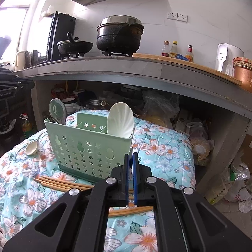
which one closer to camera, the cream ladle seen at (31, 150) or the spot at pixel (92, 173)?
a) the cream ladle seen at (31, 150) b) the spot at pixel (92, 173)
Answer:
b
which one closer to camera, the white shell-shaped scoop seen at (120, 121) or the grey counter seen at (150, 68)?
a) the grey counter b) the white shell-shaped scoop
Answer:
b
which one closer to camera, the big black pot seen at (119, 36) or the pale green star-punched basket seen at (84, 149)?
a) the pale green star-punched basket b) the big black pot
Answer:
a
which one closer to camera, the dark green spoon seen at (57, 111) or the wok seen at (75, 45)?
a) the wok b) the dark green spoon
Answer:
b
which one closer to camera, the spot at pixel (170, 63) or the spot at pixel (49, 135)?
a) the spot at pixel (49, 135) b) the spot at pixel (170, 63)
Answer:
a
